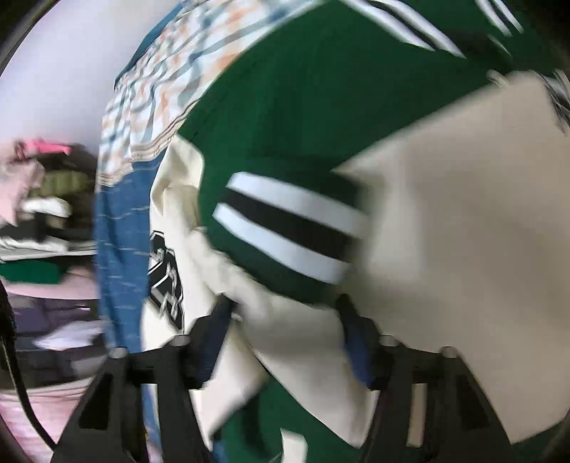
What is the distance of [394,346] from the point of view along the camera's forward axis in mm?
67

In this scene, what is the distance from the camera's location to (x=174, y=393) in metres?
0.05

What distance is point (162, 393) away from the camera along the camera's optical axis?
0.05m

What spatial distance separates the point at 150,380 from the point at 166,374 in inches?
0.56

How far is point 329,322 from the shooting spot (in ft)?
0.30

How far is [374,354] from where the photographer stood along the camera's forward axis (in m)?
0.07

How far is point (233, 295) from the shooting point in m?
0.11

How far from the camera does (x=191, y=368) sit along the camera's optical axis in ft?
0.20

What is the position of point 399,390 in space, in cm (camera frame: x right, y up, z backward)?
(3.5, -4.6, -4.8)

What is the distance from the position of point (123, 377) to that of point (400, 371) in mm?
95

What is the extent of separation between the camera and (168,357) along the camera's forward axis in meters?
0.06

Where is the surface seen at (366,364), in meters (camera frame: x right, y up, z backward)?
(0.028, -0.044, -0.064)

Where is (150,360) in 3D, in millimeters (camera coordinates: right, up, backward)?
(-50, -44, -60)

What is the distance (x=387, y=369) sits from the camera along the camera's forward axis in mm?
61
